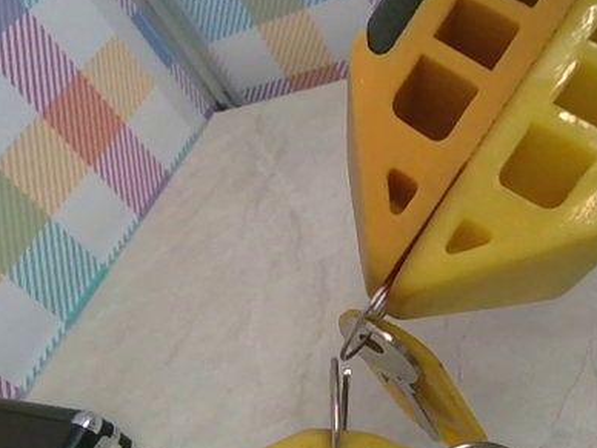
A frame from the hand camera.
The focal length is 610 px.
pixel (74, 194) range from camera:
75.6 centimeters.
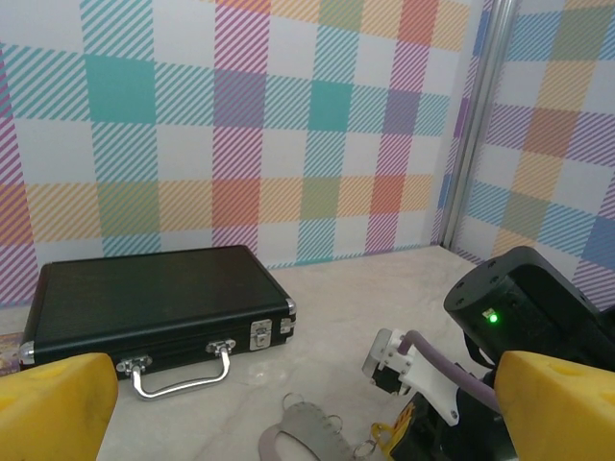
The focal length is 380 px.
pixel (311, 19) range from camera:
62.5 centimeters.
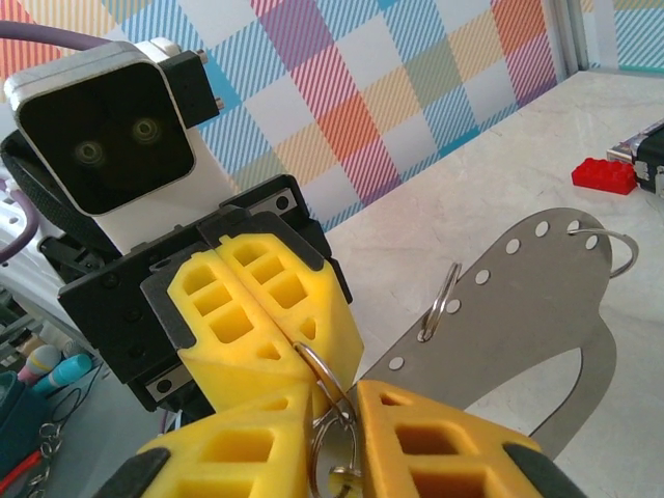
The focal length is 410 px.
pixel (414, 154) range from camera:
76.3 centimeters.
